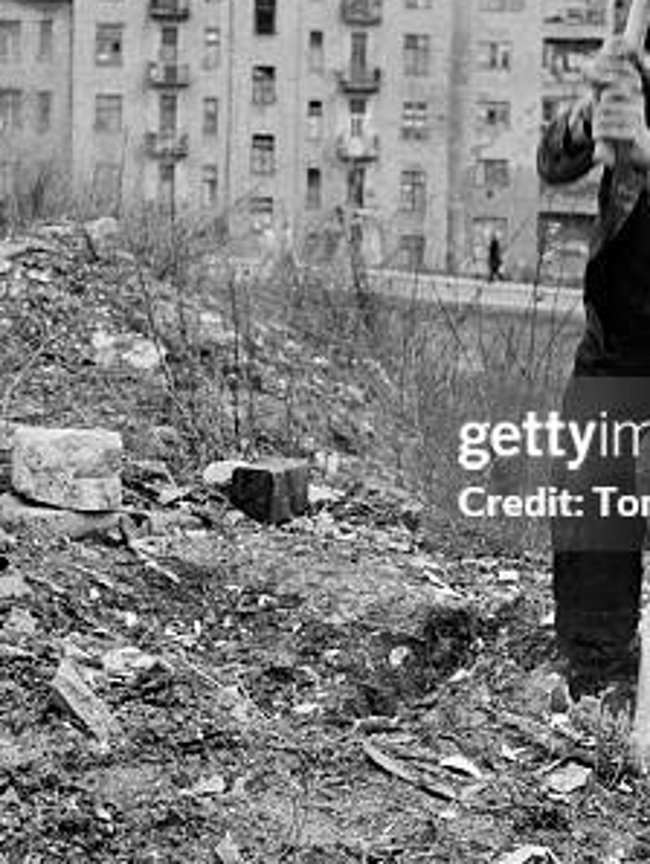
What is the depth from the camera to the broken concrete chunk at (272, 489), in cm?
576.2
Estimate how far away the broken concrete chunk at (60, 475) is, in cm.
528.5
